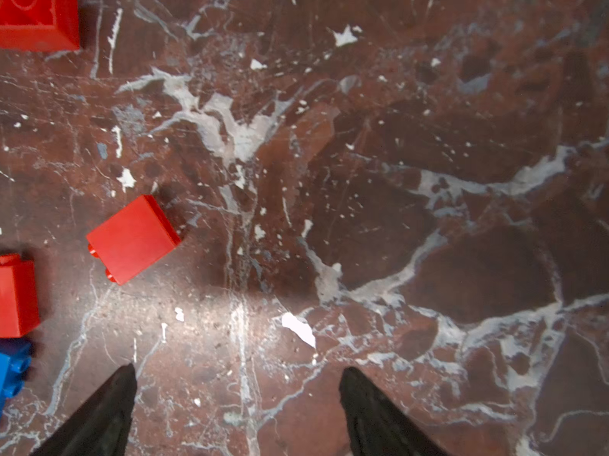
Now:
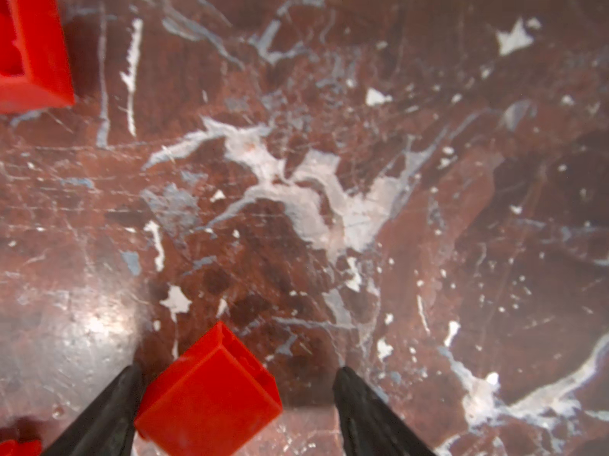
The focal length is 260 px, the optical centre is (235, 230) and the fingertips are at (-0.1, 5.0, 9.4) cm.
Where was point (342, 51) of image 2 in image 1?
[236, 35]
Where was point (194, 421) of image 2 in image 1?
[122, 244]
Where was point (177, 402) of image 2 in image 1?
[113, 230]
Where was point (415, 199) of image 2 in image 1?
[281, 131]
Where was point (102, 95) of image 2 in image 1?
[96, 48]
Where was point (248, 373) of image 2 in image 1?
[158, 218]
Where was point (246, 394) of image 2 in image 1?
[154, 230]
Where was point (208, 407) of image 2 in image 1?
[131, 236]
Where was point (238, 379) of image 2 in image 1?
[150, 220]
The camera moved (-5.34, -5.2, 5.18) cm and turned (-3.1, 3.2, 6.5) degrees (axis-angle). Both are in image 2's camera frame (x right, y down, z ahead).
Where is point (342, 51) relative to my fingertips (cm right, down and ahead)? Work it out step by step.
In image 1: (236, 35)
Lens distortion: small
Corrected for the turn = (236, 35) rotated by (3.1, -3.2, -6.5) degrees = (197, 13)
Parallax in x = 197 - 342 = -145 px
Pixels from centre = 197 - 235 = -38 px
Depth = (focal length * move right - pixels from centre * move ahead) / parallax = (260 * (-5.34) - (-38) * 5.18) / (-145) = (-1388.4 - (-196.84)) / (-145) = -1191.56 / (-145) = 8.2 cm
Right of the camera: about 3.4 cm
Down from the camera: about -5.3 cm
From the fingertips = (right, down, depth) - fingertips = (3.4, -5.3, 8.2) - (-0.1, 5.0, 9.4) = (3.5, -10.3, -1.2) cm
Between the fingers? no
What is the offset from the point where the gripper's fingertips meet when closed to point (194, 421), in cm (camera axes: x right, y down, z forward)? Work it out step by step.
In image 1: (122, 244)
Lens distortion: small
Corrected for the turn = (122, 244) rotated by (3.1, -3.2, -6.5) degrees = (106, 244)
Parallax in y = 244 - 421 = -177 px
Pixels from centre = 244 - 230 = 14 px
Depth = (focal length * move down - pixels from centre * move ahead) / parallax = (260 * (-5.2) - 14 * 5.18) / (-177) = (-1352 - 72.52) / (-177) = -1424.52 / (-177) = 8.0 cm
Right of the camera: about -1.3 cm
Down from the camera: about 5.5 cm
From the fingertips = (right, down, depth) - fingertips = (-1.3, 5.5, 8.0) - (-0.1, 5.0, 9.4) = (-1.2, 0.5, -1.4) cm
Between the fingers? yes
